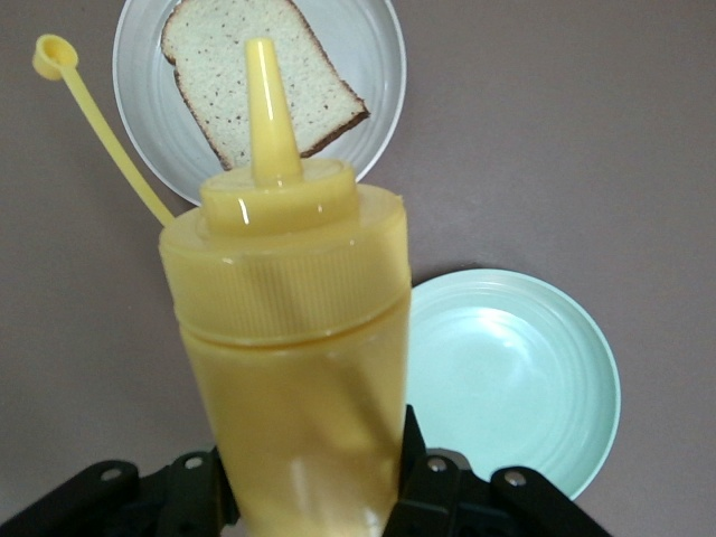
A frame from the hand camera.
| estimated depth of the spot at pixel (665, 35) (m) | 0.313 |
| the spot at pixel (410, 379) distance from viewpoint (m) | 0.329 |
| the spot at pixel (472, 423) distance from viewpoint (m) | 0.333 |
| distance from the spot at pixel (329, 190) to the spot at pixel (320, 265) (m) | 0.018 |
